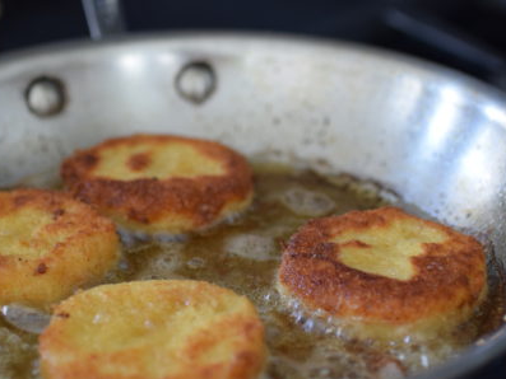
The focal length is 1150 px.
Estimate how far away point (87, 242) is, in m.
0.414
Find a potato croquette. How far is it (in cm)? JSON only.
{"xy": [152, 349], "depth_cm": 35.4}
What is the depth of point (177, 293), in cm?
38.2
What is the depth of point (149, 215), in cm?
44.2
